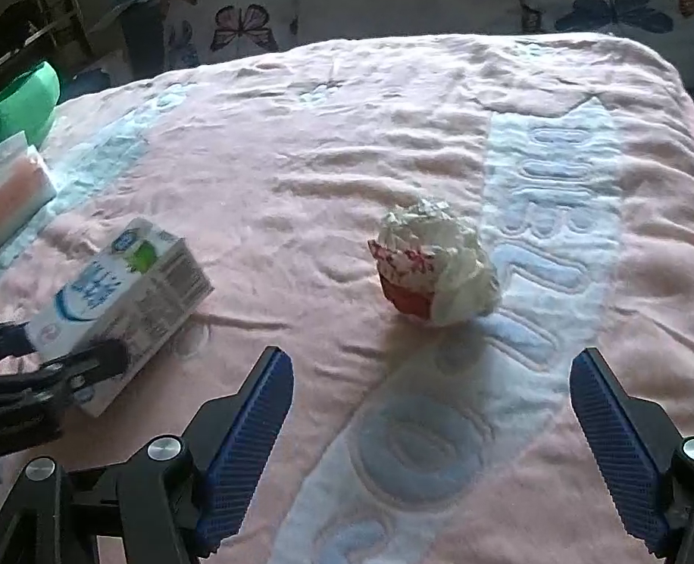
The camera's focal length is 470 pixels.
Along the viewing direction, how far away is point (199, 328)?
It's roughly 266mm from the lens.
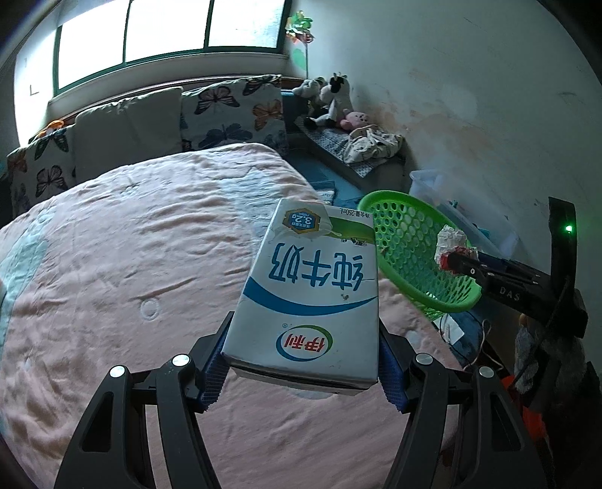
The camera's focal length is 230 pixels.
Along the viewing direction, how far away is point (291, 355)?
It's roughly 84mm from the lens.
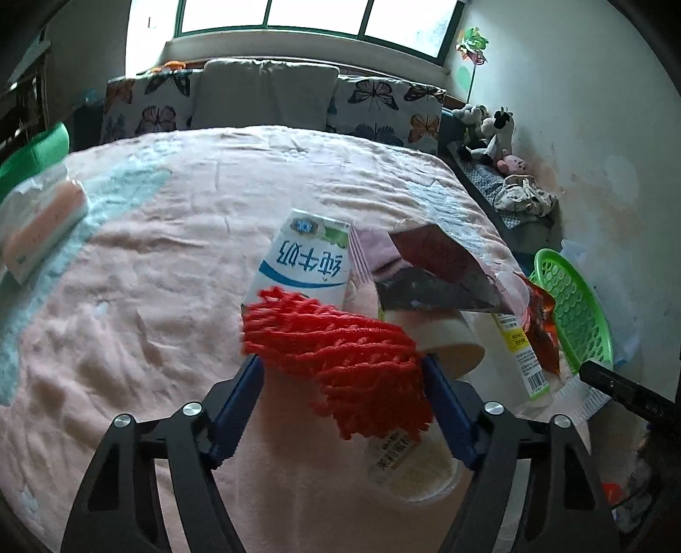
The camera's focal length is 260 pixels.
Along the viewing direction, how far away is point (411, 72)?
It's roughly 1378mm from the lens.
